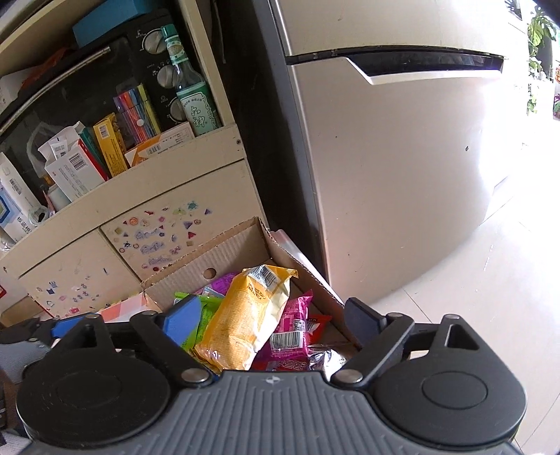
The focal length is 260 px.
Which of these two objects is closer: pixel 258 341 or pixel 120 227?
pixel 258 341

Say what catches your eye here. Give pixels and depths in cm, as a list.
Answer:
- orange bag (245, 322): 21.6 cm

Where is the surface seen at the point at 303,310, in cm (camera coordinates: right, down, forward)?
(3.1, 7.1, 25.3)

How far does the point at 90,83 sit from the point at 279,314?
17.69 inches

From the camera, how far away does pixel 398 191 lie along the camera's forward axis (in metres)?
0.392

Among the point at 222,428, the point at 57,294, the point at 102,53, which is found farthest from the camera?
the point at 57,294

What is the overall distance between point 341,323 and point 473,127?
463mm

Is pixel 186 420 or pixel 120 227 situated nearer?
pixel 186 420

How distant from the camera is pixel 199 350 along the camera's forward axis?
0.688ft

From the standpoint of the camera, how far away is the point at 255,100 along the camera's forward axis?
0.433 meters

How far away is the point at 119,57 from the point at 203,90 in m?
0.162

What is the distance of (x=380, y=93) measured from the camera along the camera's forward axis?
277mm

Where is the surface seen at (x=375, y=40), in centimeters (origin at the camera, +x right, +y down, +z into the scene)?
(12.3, -24.0, 22.7)

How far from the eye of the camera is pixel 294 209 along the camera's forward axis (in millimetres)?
532

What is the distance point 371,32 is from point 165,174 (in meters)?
0.344

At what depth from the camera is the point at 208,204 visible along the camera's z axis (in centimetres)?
40.9

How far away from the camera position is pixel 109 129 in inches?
12.10

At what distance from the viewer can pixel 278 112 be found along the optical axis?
390 mm
